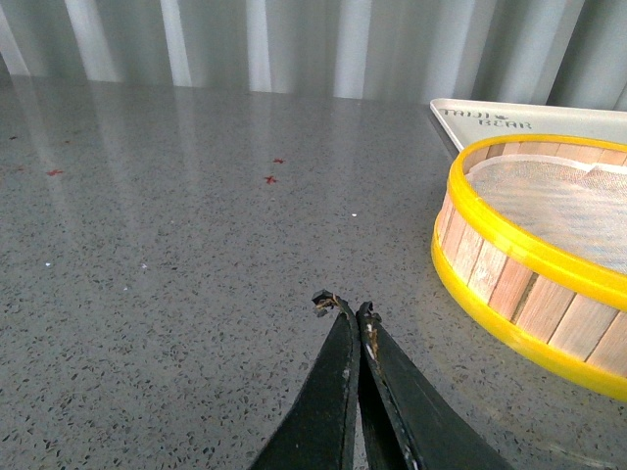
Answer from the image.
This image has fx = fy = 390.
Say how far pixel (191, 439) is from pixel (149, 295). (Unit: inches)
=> Straight-line distance, pixel (191, 439) to pixel (149, 295): 4.2 in.
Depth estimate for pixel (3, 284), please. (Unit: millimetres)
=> Pixel (3, 284) appears at a camera distance of 254 mm.
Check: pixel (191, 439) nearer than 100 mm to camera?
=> No
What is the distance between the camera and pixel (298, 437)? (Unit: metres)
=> Pixel (298, 437) appears at a camera distance of 0.060 m.
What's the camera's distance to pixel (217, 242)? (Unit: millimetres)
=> Measured from the camera, pixel (217, 242) is 306 mm away.
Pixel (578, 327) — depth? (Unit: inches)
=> Pixel (578, 327) has a depth from the camera of 7.9 in.
